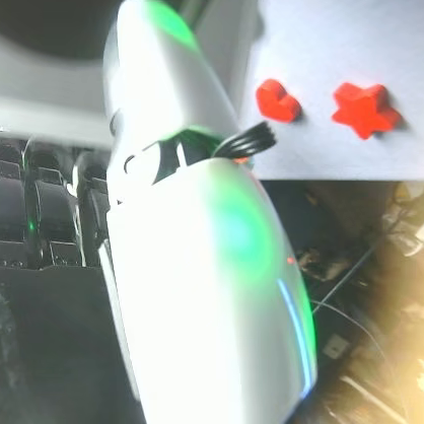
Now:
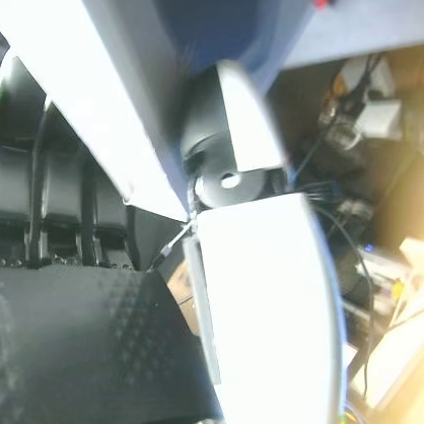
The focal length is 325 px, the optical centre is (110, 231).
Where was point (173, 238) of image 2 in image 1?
hidden
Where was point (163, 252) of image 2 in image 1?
hidden
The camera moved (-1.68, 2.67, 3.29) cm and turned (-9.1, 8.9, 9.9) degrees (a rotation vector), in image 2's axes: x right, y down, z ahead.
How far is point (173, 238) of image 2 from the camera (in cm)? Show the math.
Same point in image 1: hidden, so can't triangulate
Estimated depth: about 59.4 cm
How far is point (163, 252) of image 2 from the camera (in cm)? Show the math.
Same point in image 1: hidden, so can't triangulate
Estimated depth: about 59.3 cm
